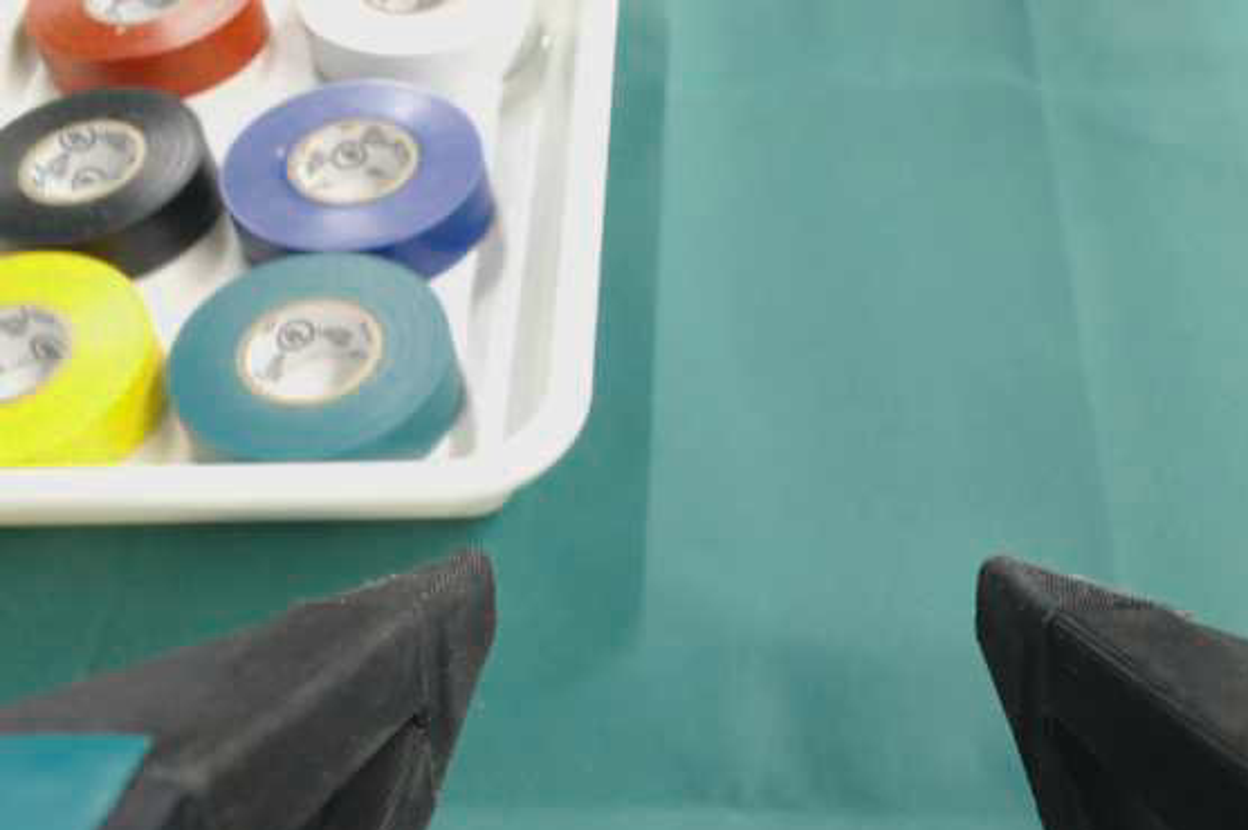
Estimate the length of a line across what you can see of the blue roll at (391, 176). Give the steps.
Physical size ≈ 7.6 cm
Opposite edges: (225, 164), (487, 184)
Apparent size = sqrt((487 - 225)^2 + (184 - 164)^2) = 263 px
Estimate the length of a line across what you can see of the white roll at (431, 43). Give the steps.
Physical size ≈ 6.8 cm
Opposite edges: (313, 43), (528, 43)
Apparent size = 528 - 313 = 215 px
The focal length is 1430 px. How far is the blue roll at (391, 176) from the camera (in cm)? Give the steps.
Depth = focal length * physical size / apparent size = 1430 * 7.6 / 263 = 41.3 cm
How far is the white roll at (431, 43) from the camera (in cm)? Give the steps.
Depth = focal length * physical size / apparent size = 1430 * 6.8 / 215 = 45.2 cm
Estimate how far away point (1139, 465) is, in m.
0.364
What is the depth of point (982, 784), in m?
0.311
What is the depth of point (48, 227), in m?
0.398
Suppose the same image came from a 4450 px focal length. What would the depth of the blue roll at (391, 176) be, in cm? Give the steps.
Depth = focal length * physical size / apparent size = 4450 * 7.6 / 263 = 128.6 cm
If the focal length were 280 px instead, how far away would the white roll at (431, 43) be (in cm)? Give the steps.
Depth = focal length * physical size / apparent size = 280 * 6.8 / 215 = 8.9 cm
